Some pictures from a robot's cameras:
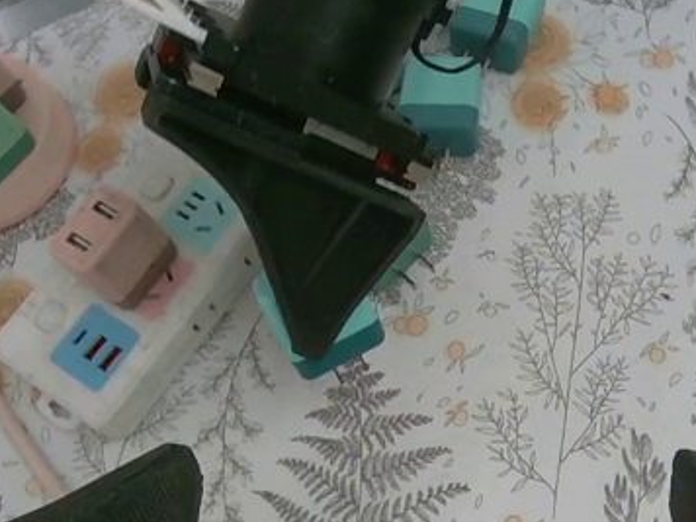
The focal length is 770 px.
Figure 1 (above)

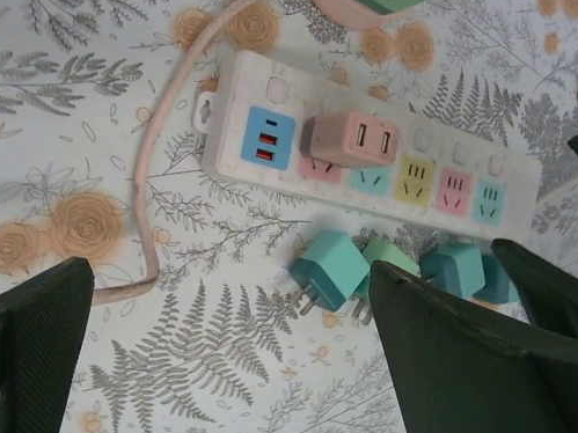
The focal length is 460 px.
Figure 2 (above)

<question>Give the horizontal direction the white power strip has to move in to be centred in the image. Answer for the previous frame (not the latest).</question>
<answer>right</answer>
